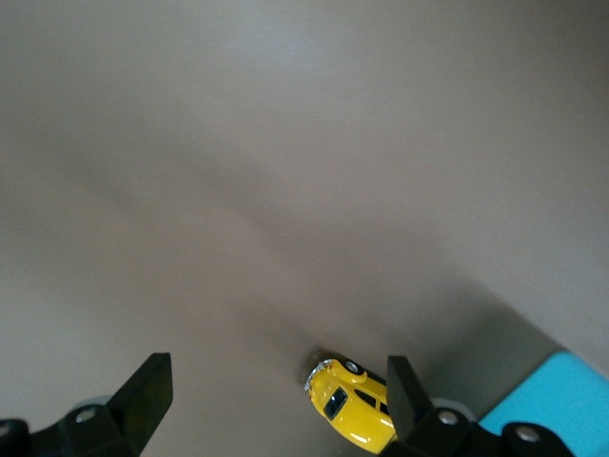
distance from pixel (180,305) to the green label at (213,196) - not in this picture
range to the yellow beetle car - 10 inches
